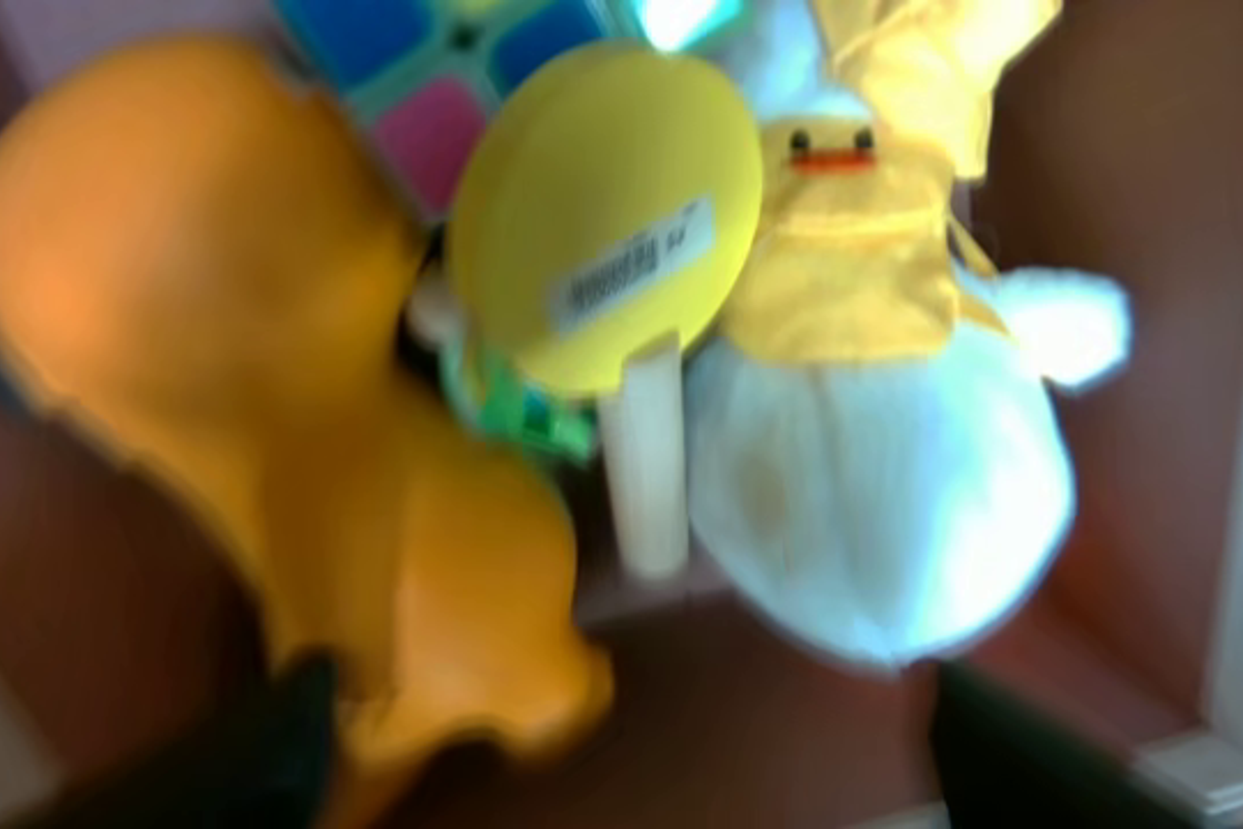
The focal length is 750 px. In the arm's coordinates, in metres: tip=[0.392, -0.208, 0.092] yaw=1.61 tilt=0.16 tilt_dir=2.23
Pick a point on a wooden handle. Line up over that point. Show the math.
Wooden handle: pixel (641, 413)
Spot straight below the gripper: (591, 474)
Gap right in the picture ≈ 0.006 m
Gap up in the picture ≈ 0.025 m
Picture right, in the arm's axes = (cos(yaw), sin(yaw)) = (cos(1.61), sin(1.61)) = (-0.039, 0.999)
Picture up, in the arm's axes = (-sin(yaw), cos(yaw)) = (-0.999, -0.039)
Move = gap right × picture right + gap up × picture up = 0.006 × (-0.039, 0.999) + 0.025 × (-0.999, -0.039) = (-0.025, 0.005) m
New position = tip + move = (0.392, -0.208) + (-0.025, 0.005) = (0.367, -0.203) m
Distance to move = √((-0.025)² + 0.005²) = 0.025 m
Lined up before the move (within 0.02 m)? 0.025 ≥ 0.02, so no
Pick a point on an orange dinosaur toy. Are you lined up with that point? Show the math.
Orange dinosaur toy: pixel (189, 249)
Spot straight below the gripper: (591, 474)
Gap right in the picture ≈ -0.057 m
Gap up in the picture ≈ 0.050 m
Picture right, in the arm's axes = (cos(yaw), sin(yaw)) = (cos(1.61), sin(1.61)) = (-0.039, 0.999)
Picture up, in the arm's axes = (-sin(yaw), cos(yaw)) = (-0.999, -0.039)
Move = gap right × picture right + gap up × picture up = -0.057 × (-0.039, 0.999) + 0.050 × (-0.999, -0.039) = (-0.048, -0.059) m
New position = tip + move = (0.392, -0.208) + (-0.048, -0.059) = (0.344, -0.267) m
Distance to move = √((-0.048)² + (-0.059)²) = 0.076 m
Lined up (within 0.02 m)? 0.076 ≥ 0.02, so no
